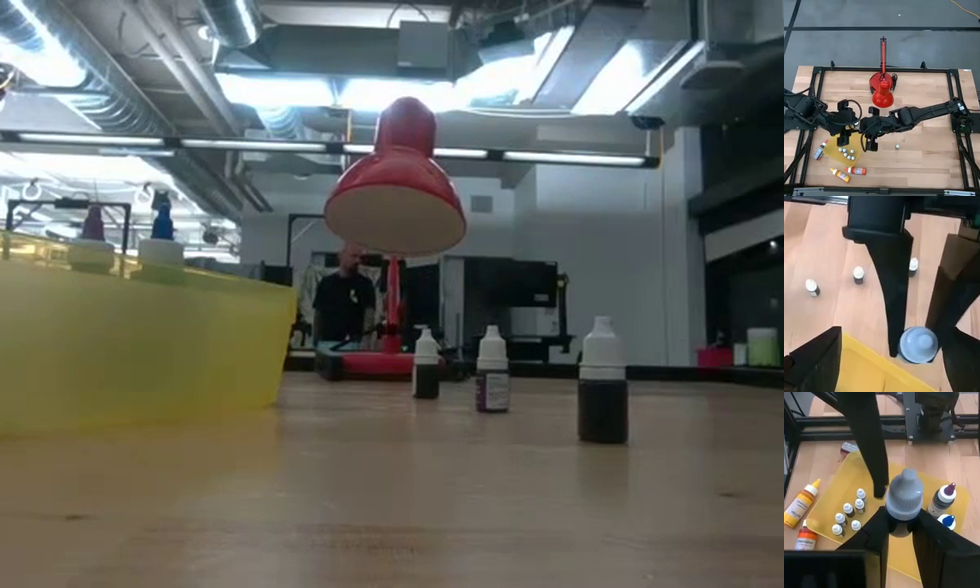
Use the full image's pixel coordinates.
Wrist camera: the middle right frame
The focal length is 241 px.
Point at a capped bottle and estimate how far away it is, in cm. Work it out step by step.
Position in the image: (918, 344)
Opposite edges: (918, 326), (918, 363)
Apparent span = 363 - 326 = 37 px
Physical span ≈ 1.8 cm
Distance from the camera = focal length × physical span / apparent span = 241 × 1.8 / 37 = 11.7 cm
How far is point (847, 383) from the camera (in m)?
0.381
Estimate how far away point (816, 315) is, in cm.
42.4
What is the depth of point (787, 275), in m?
0.455
